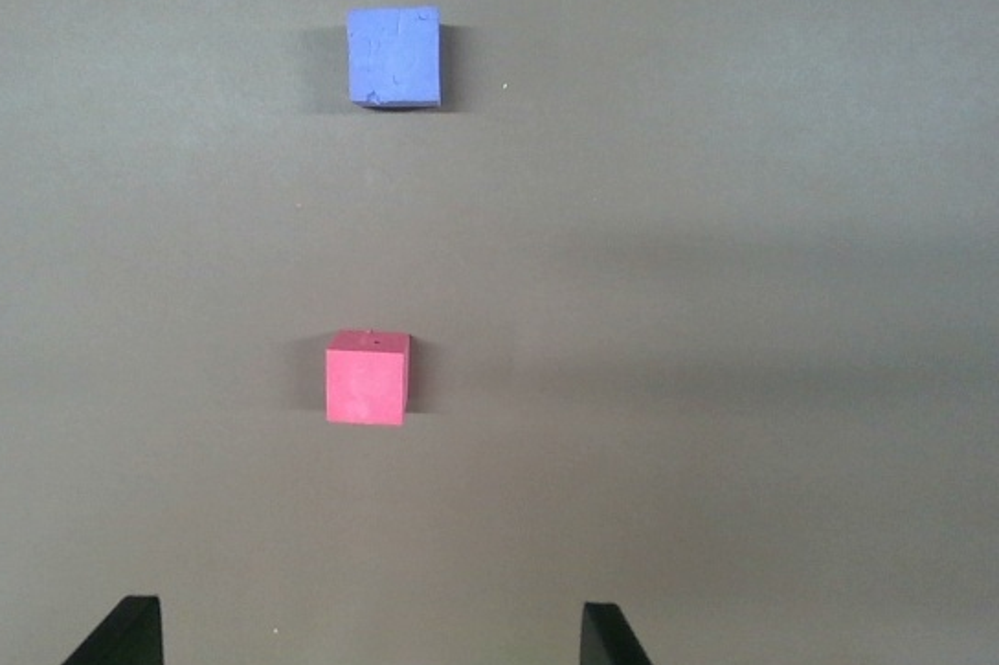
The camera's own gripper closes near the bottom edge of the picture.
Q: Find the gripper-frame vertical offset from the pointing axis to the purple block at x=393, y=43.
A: up by 25.5 centimetres
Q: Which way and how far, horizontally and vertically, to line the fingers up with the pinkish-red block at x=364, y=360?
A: left by 3.0 centimetres / up by 3.8 centimetres
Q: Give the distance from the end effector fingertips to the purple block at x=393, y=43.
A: roughly 42.0 centimetres
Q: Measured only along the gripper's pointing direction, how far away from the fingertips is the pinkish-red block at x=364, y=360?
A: roughly 38.3 centimetres
